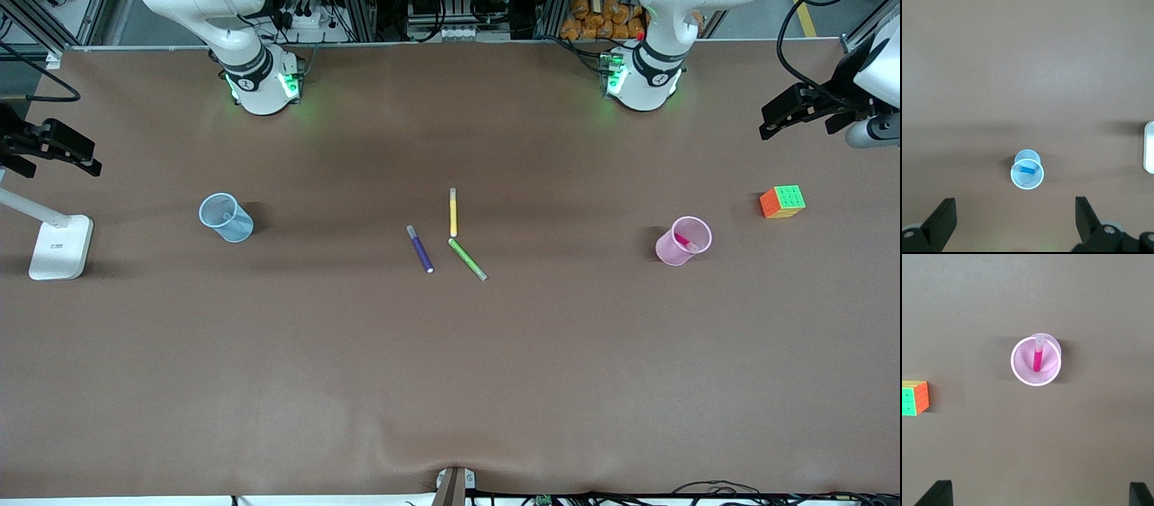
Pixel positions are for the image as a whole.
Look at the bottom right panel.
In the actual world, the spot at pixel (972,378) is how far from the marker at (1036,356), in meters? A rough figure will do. 0.17m
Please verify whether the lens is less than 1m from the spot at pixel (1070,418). Yep
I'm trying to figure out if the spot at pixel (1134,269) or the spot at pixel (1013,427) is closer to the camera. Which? The spot at pixel (1134,269)
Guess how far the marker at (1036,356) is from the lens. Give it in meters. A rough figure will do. 0.58m
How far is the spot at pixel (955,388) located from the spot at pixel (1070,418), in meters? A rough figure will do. 0.26m
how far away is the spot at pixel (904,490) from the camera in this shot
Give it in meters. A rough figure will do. 0.77m
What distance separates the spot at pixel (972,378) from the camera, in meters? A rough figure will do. 0.67m
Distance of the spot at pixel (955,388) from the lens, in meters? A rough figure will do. 0.68m
